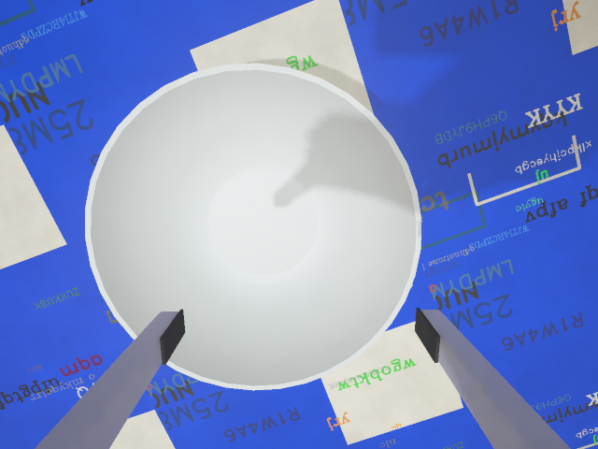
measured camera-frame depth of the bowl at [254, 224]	237 mm
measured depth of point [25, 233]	239 mm
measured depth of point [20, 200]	235 mm
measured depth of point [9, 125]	224 mm
